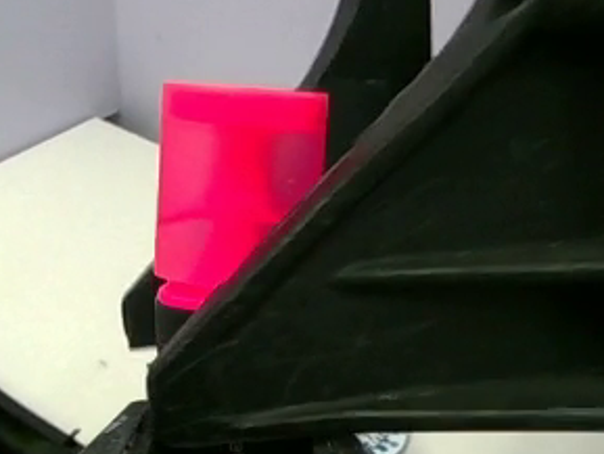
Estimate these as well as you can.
How far away from the viewer does the pink-capped highlighter at pixel (237, 187) sit in inches?
=> Depth: 5.2 inches.
How far away from the viewer does the spot at (467, 3) sit in inches?
=> Depth: 28.0 inches.
How far away from the viewer does the spot at (7, 59) sit in inches?
=> Depth: 32.6 inches.
How far away from the viewer does the spot at (556, 262) sit in inches?
=> Depth: 4.8 inches.
How far away from the viewer does the spot at (199, 350) sit in inches?
=> Depth: 4.8 inches.
How far away from the viewer does the spot at (189, 438) sit in inches?
=> Depth: 4.8 inches.
